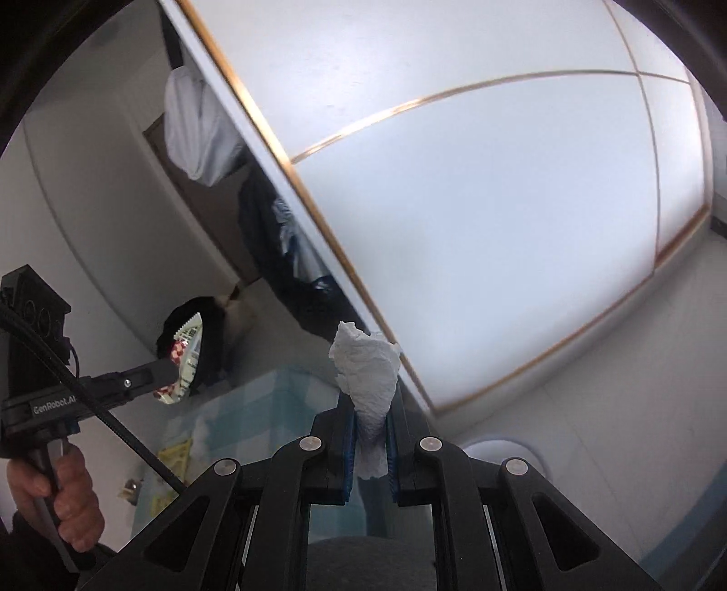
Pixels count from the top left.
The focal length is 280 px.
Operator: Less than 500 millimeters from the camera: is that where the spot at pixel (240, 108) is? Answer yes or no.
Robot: yes
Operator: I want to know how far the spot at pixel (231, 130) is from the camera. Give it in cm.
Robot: 36.4
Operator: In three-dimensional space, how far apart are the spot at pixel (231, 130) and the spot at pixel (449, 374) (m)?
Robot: 0.605
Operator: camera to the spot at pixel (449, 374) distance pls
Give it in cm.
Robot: 51.7
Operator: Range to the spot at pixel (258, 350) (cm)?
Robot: 150.1
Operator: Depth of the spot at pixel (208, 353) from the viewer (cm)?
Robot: 122.4
